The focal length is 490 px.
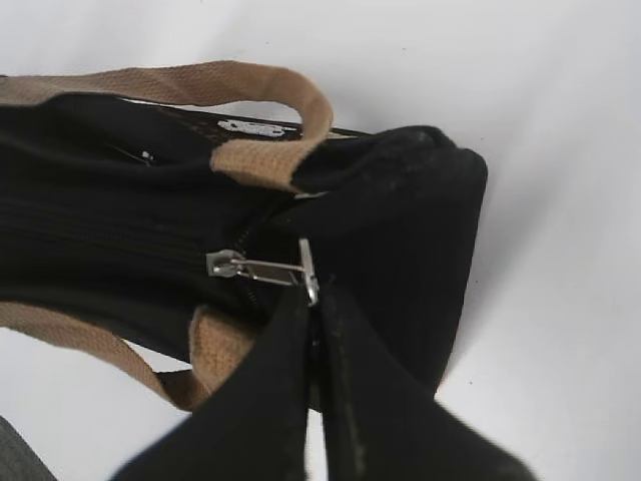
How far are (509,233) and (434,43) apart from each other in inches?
5.07

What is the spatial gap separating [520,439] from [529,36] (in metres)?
0.236

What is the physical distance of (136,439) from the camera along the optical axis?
1.214 feet

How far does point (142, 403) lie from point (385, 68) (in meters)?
0.298

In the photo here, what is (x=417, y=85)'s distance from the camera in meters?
0.316

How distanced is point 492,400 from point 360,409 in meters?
0.252

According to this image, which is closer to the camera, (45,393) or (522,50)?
(522,50)

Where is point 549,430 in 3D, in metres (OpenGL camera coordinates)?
(0.128, -0.118, -0.280)

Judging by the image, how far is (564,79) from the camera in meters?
0.288

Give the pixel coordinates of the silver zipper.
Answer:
(262, 268)

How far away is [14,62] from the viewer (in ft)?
1.409

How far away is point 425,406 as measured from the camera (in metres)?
0.071

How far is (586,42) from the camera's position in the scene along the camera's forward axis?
28.6 cm

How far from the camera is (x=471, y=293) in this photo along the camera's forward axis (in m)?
0.297

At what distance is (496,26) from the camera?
0.992 feet

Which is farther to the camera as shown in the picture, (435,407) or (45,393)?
(45,393)

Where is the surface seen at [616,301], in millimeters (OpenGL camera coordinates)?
(162, -43, -273)

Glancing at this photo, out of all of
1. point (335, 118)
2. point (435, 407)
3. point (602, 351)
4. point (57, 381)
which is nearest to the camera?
point (435, 407)
